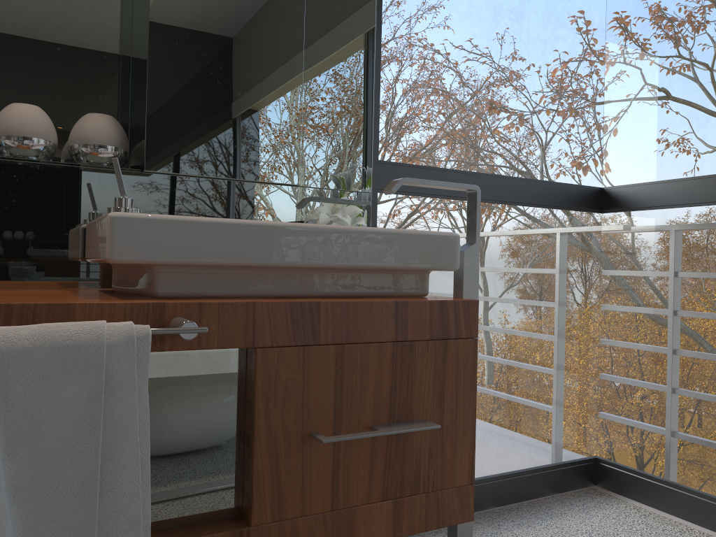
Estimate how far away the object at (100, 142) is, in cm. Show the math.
Edge pixels: (65, 145), (128, 145)
Physical size: about 15.3 cm
Size in the image = 128 - 65 = 63 px
Focal length: about 620 px
Distance = focal length * physical size / size in the image = 620 * 15.3 / 63 = 150.6 cm
